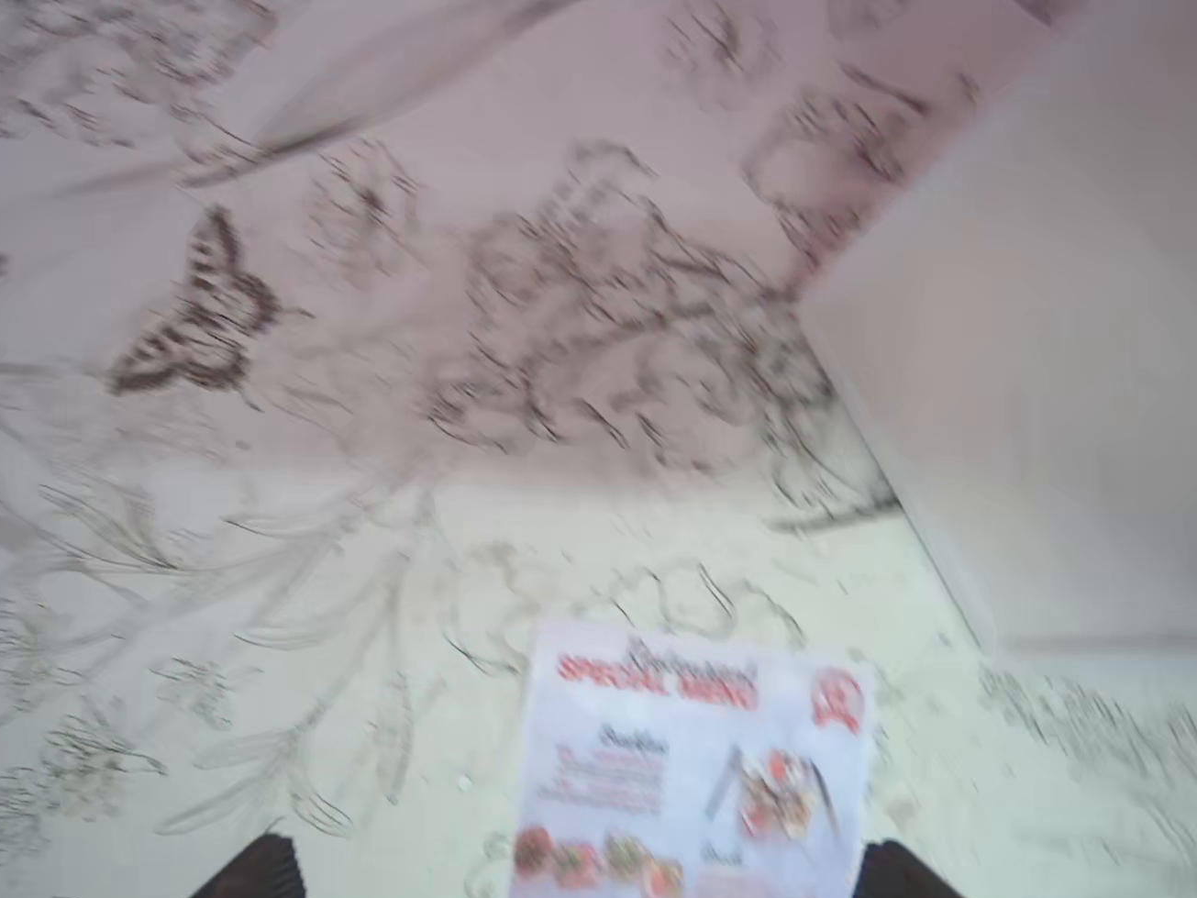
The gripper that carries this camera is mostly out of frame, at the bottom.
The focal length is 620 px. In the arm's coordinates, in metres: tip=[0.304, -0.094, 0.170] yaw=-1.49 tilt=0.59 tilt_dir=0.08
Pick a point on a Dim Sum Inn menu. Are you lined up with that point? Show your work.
Dim Sum Inn menu: pixel (686, 843)
Spot straight below the gripper: (580, 705)
Error right in the picture ~ 0.043 m
Error up in the picture ~ -0.053 m
Picture right, in the arm's axes = (cos(yaw), sin(yaw)) = (cos(-1.49), sin(-1.49)) = (0.081, -0.997)
Picture up, in the arm's axes = (-sin(yaw), cos(yaw)) = (0.997, 0.081)
Move = error right * picture right + error up * picture up = 0.043 * (0.081, -0.997) + (-0.053) * (0.997, 0.081) = (-0.049, -0.047) m
Target = tip + move = (0.304, -0.094) + (-0.049, -0.047) = (0.255, -0.141) m
Length of the move = sqrt((-0.049)**2 + (-0.047)**2) = 0.068 m
Lined up (within 0.02 m)? 0.068 >= 0.02, so no
